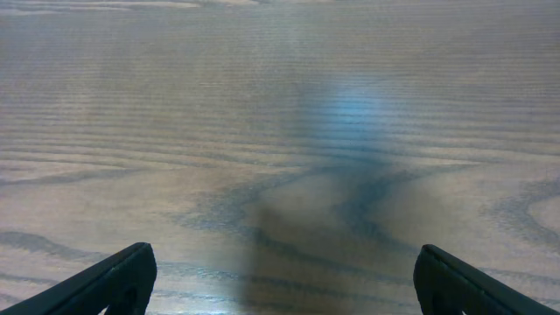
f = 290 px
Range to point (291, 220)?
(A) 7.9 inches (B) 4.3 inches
A
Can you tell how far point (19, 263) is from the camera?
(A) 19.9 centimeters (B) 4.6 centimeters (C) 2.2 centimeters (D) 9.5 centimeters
A
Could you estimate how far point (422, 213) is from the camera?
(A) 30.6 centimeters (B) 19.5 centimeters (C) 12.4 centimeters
B
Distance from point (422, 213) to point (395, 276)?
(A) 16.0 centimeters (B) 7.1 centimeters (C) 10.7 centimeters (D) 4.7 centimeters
D
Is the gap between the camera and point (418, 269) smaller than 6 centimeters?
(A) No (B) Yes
A
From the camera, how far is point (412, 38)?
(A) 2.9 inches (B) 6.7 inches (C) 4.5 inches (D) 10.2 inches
D
